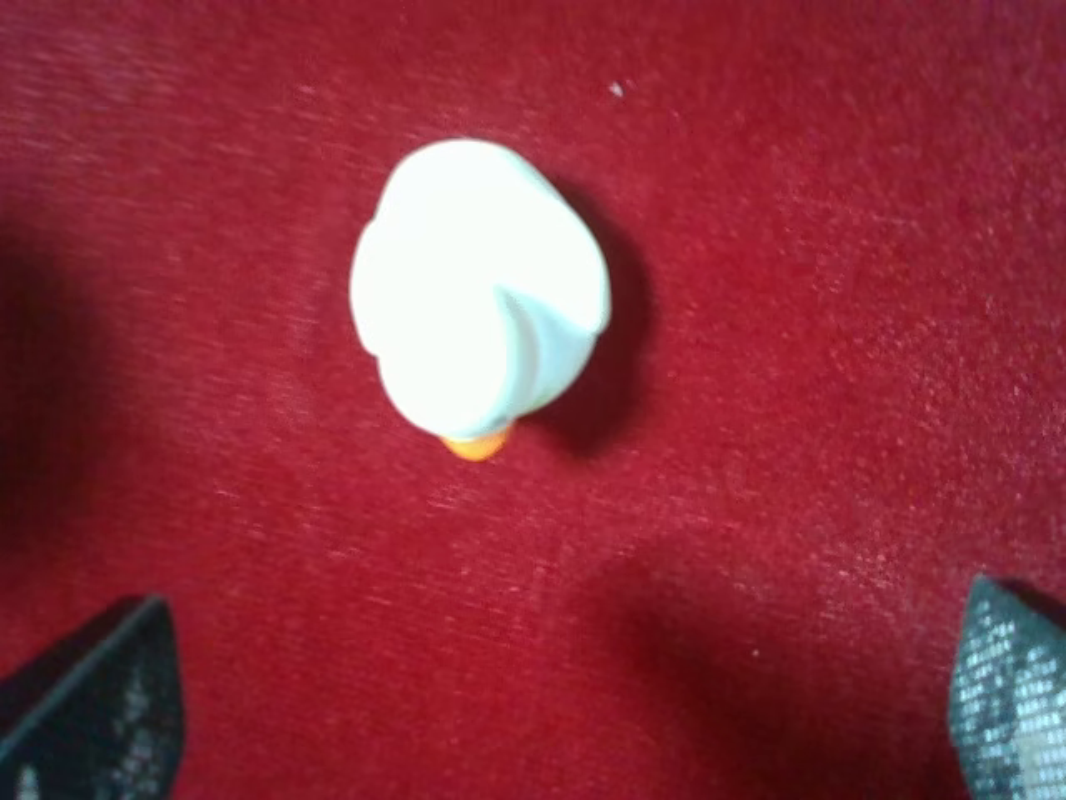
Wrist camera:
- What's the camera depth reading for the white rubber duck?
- 16.4 centimetres from the camera.
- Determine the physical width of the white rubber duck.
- Roughly 4.7 centimetres.
